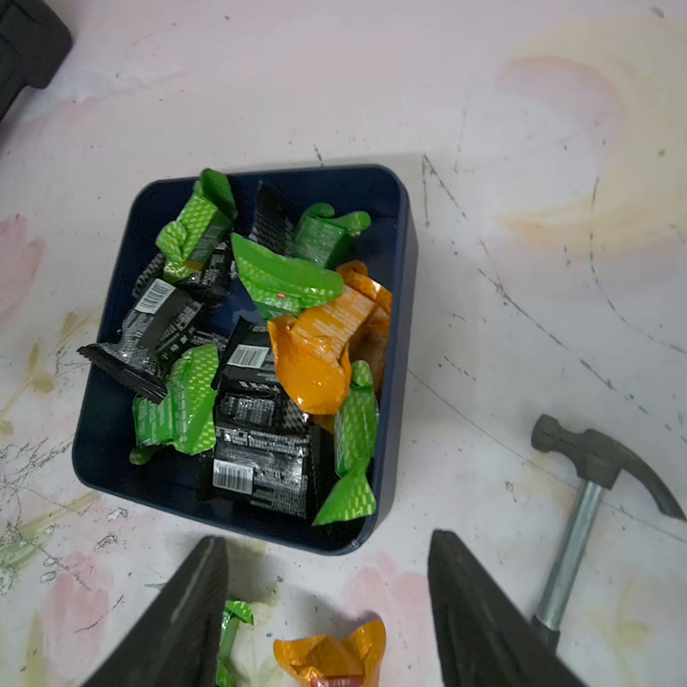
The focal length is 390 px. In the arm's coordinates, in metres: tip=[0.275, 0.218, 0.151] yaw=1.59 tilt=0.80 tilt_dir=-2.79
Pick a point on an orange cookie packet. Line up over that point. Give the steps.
Orange cookie packet: at (323, 662)
Where the gripper would land: (403, 501)
Gap right in the image ≈ -0.041 m
Gap up in the image ≈ -0.070 m
Image right, in the arm's axes = (cos(yaw), sin(yaw)) = (cos(1.59), sin(1.59)) = (-0.019, 1.000)
Image up, in the arm's axes = (-sin(yaw), cos(yaw)) = (-1.000, -0.019)
Move = gap right × image right + gap up × image up = -0.041 × (-0.019, 1.000) + (-0.070) × (-1.000, -0.019) = (0.071, -0.040) m
Goal = tip + move = (0.275, 0.218) + (0.071, -0.040) = (0.346, 0.178) m
Distance to move = √(0.071² + (-0.040)²) = 0.081 m
Lined up before the move (within 0.02 m)? 0.081 ≥ 0.02, so no
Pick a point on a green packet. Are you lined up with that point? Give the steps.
Green packet: at (289, 284)
Where the gripper would land: (403, 501)
Gap right in the image ≈ -0.048 m
Gap up in the image ≈ 0.106 m
Image right, in the arm's axes = (cos(yaw), sin(yaw)) = (cos(1.59), sin(1.59)) = (-0.019, 1.000)
Image up, in the arm's axes = (-sin(yaw), cos(yaw)) = (-1.000, -0.019)
Move = gap right × image right + gap up × image up = -0.048 × (-0.019, 1.000) + 0.106 × (-1.000, -0.019) = (-0.105, -0.050) m
Goal = tip + move = (0.275, 0.218) + (-0.105, -0.050) = (0.170, 0.168) m
Distance to move = √((-0.105)² + (-0.050)²) = 0.116 m
Lined up (within 0.02 m)? 0.116 ≥ 0.02, so no
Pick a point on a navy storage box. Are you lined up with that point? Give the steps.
Navy storage box: at (109, 406)
Where the gripper would land: (403, 501)
Gap right in the image ≈ -0.182 m
Gap up in the image ≈ 0.051 m
Image right, in the arm's axes = (cos(yaw), sin(yaw)) = (cos(1.59), sin(1.59)) = (-0.019, 1.000)
Image up, in the arm's axes = (-sin(yaw), cos(yaw)) = (-1.000, -0.019)
Move = gap right × image right + gap up × image up = -0.182 × (-0.019, 1.000) + 0.051 × (-1.000, -0.019) = (-0.048, -0.183) m
Goal = tip + move = (0.275, 0.218) + (-0.048, -0.183) = (0.227, 0.035) m
Distance to move = √((-0.048)² + (-0.183)²) = 0.189 m
Lined up (within 0.02 m)? 0.189 ≥ 0.02, so no
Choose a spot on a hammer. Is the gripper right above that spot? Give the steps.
Hammer: at (598, 454)
Where the gripper would land: (403, 501)
Gap right in the image ≈ 0.095 m
Gap up in the image ≈ 0.024 m
Image right, in the arm's axes = (cos(yaw), sin(yaw)) = (cos(1.59), sin(1.59)) = (-0.019, 1.000)
Image up, in the arm's axes = (-sin(yaw), cos(yaw)) = (-1.000, -0.019)
Move = gap right × image right + gap up × image up = 0.095 × (-0.019, 1.000) + 0.024 × (-1.000, -0.019) = (-0.026, 0.095) m
Goal = tip + move = (0.275, 0.218) + (-0.026, 0.095) = (0.249, 0.313) m
Distance to move = √((-0.026)² + 0.095²) = 0.098 m
Lined up (within 0.02 m)? 0.098 ≥ 0.02, so no
